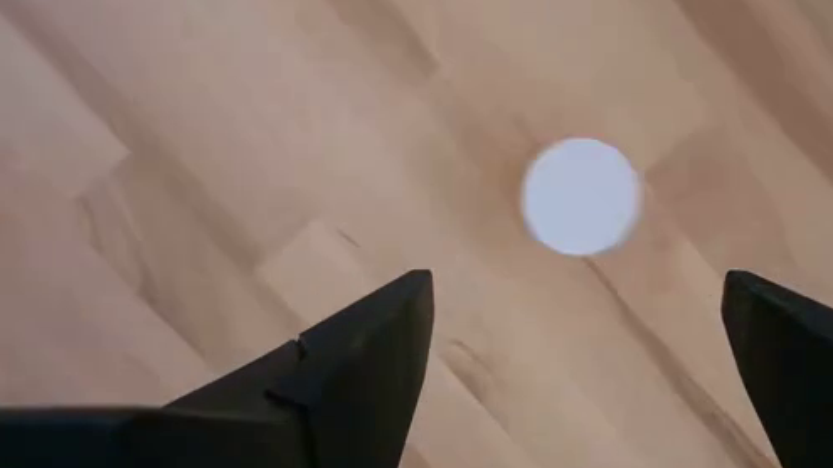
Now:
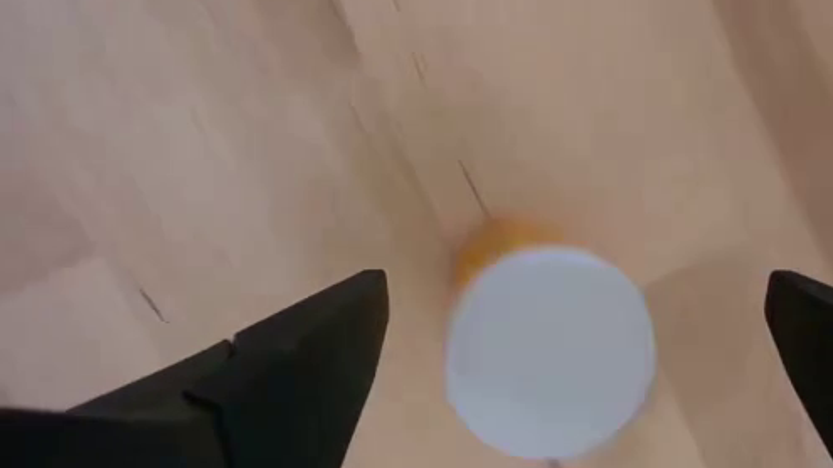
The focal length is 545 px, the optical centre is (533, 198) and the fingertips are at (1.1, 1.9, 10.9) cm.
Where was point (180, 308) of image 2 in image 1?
[367, 238]
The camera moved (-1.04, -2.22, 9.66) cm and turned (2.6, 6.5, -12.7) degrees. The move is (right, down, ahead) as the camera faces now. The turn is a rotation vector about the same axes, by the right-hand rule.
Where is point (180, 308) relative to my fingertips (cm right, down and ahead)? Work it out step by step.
In image 1: (367, 238)
Lens distortion: small
Without the rotation = (367, 238) rotated by (-2.6, -6.5, 12.7) degrees = (289, 219)
Disparity in x = 289 - 180 = 109 px
Pixels from centre = 289 - 533 = -244 px
Depth = (focal length * move right - pixels from centre * move ahead) / disparity = (545 * (-1.04) - (-244) * 9.66) / 109 = (-566.8 - (-2357.04)) / 109 = 1790.24 / 109 = 16.4 cm
Right of the camera = (x - centre x) * depth / focal length = (180 - 533) * 16.4 / 545 = -10.6 cm
Down from the camera = (y - centre y) * depth / focal length = (308 - 198) * 16.4 / 545 = 3.3 cm
From the fingertips = (right, down, depth) - fingertips = (-10.6, 3.3, 16.4) - (1.1, 1.9, 10.9) = (-11.7, 1.4, 5.5) cm
Between the fingers? no
